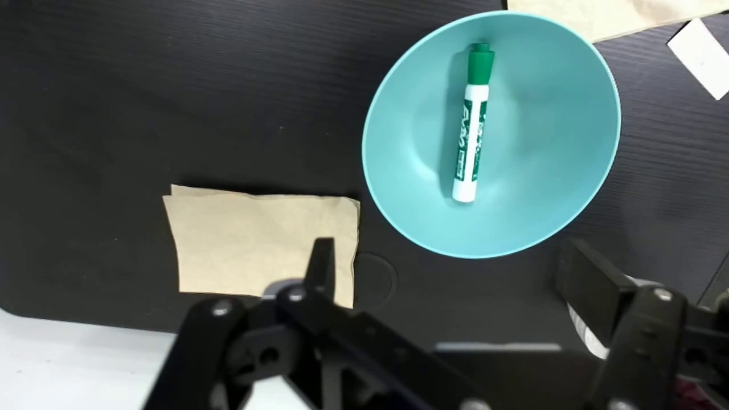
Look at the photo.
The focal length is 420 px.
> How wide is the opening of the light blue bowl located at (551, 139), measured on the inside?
0.162 meters.
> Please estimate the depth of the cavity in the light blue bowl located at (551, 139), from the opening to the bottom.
0.060 meters.
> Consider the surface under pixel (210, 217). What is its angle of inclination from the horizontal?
4°.
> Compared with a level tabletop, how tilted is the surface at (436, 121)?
1°.
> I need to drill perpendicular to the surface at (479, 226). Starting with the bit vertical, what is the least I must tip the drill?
73°.
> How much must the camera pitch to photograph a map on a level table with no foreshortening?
25°.
